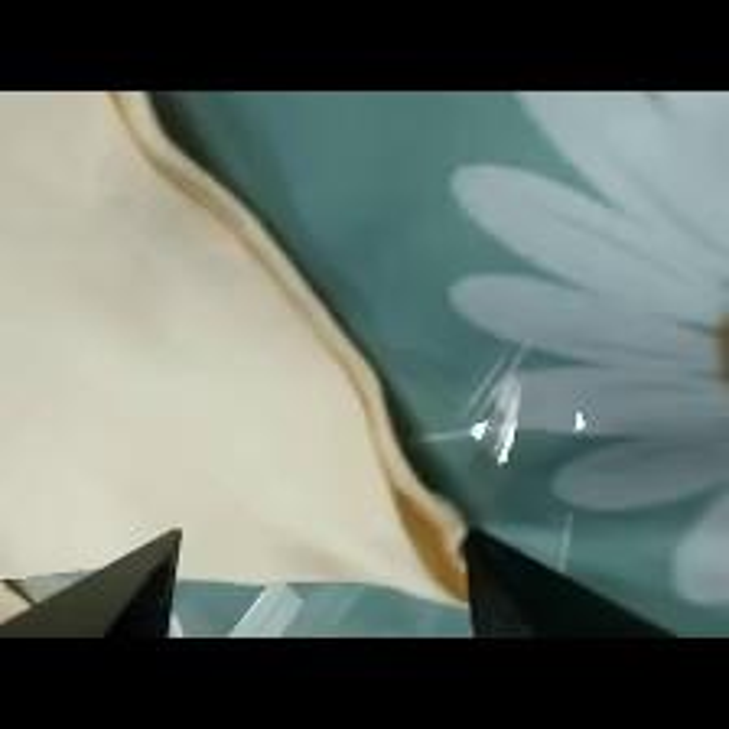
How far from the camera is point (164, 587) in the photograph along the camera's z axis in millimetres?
179

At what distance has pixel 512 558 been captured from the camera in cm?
17.2

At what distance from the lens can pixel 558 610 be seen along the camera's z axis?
14.4 centimetres

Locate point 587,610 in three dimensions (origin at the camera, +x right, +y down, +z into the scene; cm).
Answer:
(5.2, 3.9, 14.3)

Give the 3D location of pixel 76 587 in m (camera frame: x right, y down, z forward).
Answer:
(-0.050, 0.038, 0.154)

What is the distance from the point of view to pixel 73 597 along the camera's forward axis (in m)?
0.148

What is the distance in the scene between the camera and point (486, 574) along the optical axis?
176 millimetres

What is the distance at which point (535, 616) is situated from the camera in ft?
0.490

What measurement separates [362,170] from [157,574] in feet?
0.329

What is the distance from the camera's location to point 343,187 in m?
0.145

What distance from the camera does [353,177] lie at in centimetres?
14.2

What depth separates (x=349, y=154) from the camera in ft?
0.457

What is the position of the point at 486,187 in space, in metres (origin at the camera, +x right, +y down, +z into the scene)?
(0.029, -0.038, 0.129)
